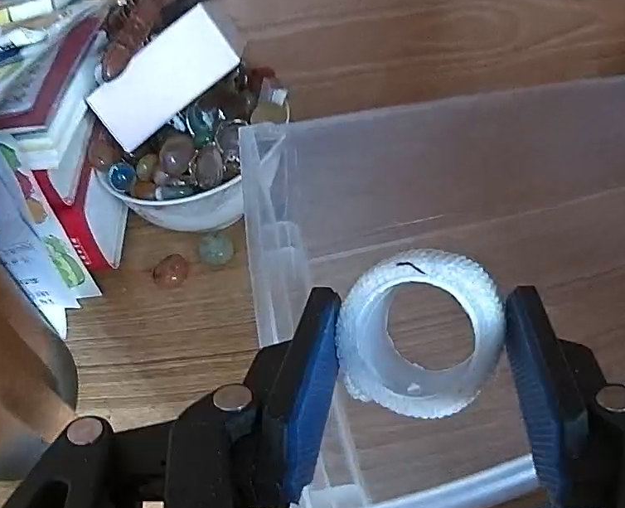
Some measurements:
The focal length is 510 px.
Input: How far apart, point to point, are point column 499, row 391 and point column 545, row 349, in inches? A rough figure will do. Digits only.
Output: 5
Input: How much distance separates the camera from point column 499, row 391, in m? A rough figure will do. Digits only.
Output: 0.20
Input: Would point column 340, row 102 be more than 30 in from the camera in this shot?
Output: No
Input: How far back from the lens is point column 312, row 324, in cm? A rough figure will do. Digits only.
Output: 11
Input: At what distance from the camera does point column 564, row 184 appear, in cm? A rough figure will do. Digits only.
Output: 26
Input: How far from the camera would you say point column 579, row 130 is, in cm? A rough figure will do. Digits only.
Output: 23
